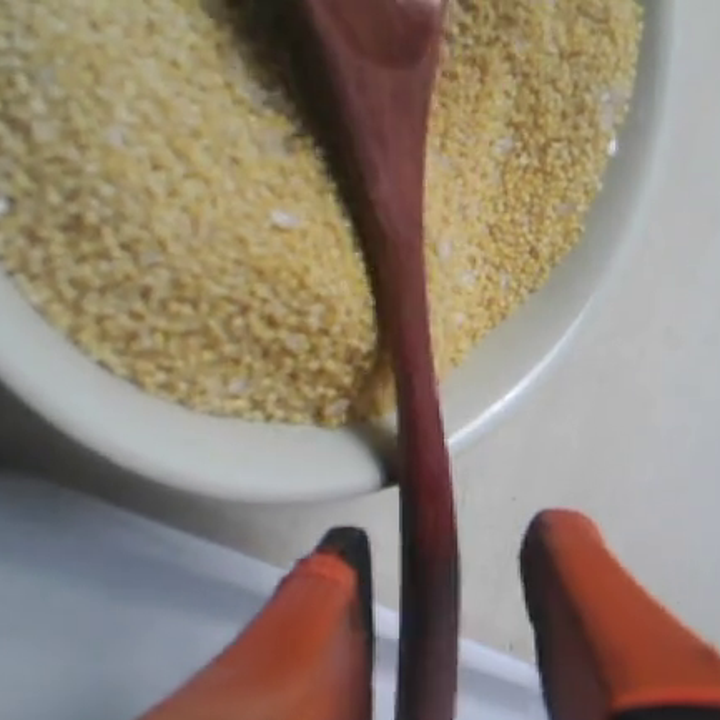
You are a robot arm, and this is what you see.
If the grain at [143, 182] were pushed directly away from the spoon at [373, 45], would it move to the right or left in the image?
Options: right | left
left
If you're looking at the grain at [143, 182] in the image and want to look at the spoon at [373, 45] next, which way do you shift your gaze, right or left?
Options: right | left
right
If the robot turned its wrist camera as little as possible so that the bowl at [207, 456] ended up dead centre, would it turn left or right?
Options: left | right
left
